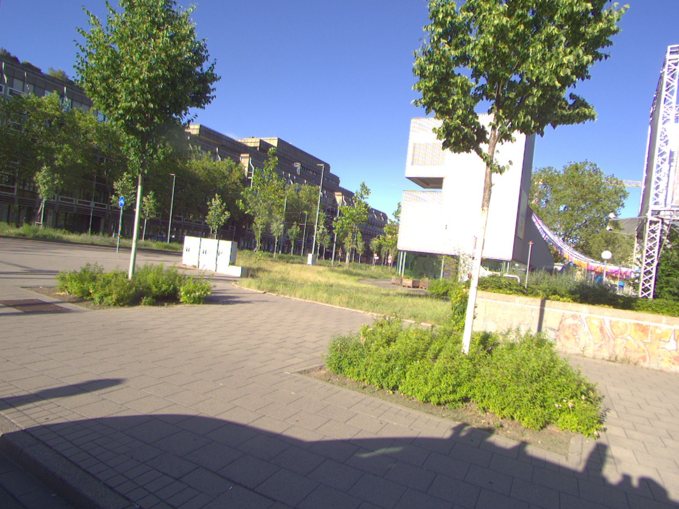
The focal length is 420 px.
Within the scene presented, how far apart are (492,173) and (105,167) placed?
2520 inches

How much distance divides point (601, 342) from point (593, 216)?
65401 mm

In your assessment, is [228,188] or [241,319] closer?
[241,319]

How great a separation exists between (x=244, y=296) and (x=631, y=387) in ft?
27.9

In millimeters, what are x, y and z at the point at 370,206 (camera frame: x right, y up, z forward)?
(2889, 4167, 38037)

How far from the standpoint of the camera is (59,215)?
226ft

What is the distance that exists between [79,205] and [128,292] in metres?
68.1

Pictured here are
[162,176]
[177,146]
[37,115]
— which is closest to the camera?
[177,146]

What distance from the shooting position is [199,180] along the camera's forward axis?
76064mm

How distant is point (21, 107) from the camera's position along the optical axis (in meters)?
49.5

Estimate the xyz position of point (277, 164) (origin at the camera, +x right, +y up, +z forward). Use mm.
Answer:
(-3861, 5431, 26639)

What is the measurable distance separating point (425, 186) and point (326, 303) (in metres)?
29.8

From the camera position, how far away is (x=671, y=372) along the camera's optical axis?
6951 mm

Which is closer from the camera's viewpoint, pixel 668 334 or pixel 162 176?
pixel 668 334

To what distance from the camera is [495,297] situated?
862cm

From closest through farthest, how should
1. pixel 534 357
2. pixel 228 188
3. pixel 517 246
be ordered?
pixel 534 357 < pixel 517 246 < pixel 228 188

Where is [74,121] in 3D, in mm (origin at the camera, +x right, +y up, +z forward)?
(-33761, 16233, 55524)

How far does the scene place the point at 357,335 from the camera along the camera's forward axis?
24.1ft

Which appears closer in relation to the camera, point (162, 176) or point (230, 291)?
point (230, 291)

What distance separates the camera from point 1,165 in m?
49.6

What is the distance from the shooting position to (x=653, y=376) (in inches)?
257

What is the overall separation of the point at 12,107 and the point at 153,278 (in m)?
54.3

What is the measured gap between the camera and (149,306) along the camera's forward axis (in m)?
7.97
